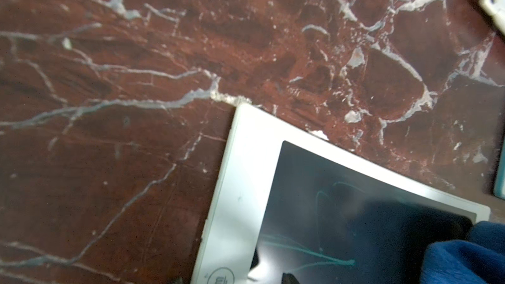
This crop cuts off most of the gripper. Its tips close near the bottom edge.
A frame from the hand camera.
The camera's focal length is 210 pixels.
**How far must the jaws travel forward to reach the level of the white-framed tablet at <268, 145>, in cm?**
3.6 centimeters

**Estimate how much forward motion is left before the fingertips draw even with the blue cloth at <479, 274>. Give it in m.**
0.023 meters

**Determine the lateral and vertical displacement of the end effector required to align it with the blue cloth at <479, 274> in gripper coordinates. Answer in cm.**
right by 14.8 centimeters, then down by 2.6 centimeters

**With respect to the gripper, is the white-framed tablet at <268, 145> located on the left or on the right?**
right

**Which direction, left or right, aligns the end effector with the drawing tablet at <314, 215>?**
right

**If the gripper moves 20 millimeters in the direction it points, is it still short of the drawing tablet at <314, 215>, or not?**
yes

